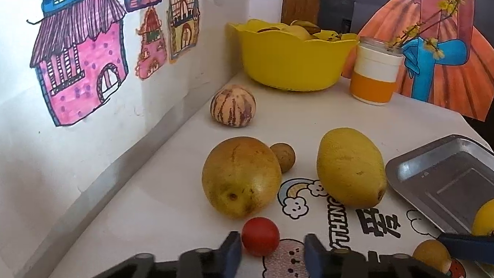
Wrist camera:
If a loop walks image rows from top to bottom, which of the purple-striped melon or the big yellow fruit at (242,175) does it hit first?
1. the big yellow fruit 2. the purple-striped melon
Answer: 2
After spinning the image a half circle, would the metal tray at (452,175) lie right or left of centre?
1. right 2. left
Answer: 2
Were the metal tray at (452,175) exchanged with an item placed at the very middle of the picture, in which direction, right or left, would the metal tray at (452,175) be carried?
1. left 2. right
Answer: 1
